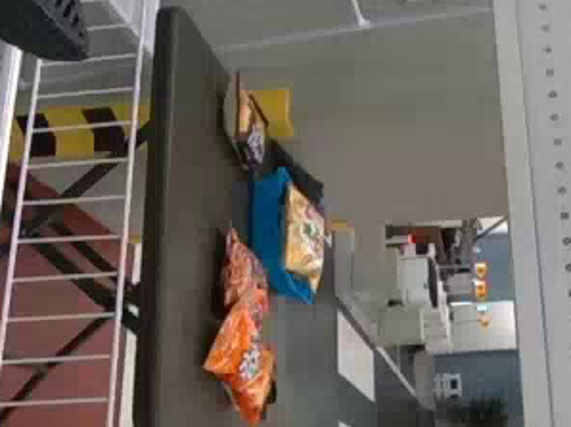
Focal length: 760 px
1. Need depth of the surface at x=529, y=127 from the camera. (in centimetres) Number only.
45
2. does the surface at x=322, y=104 sit further than 100 cm away from the lens
True or false?
true
3. Next, the distance between the surface at x=322, y=104 and the surface at x=236, y=148. (in centimetres) Number only.
36
4. From the camera's point of view, which is nearer: the surface at x=386, y=18 or the surface at x=560, y=171?
surface at x=560, y=171
5. Could you figure out which of the surface at x=207, y=169 and the surface at x=384, y=87 is farther away?
surface at x=384, y=87
6. how far away is the surface at x=236, y=148 from the camera in this shot
(in centimetres) Number only.
159
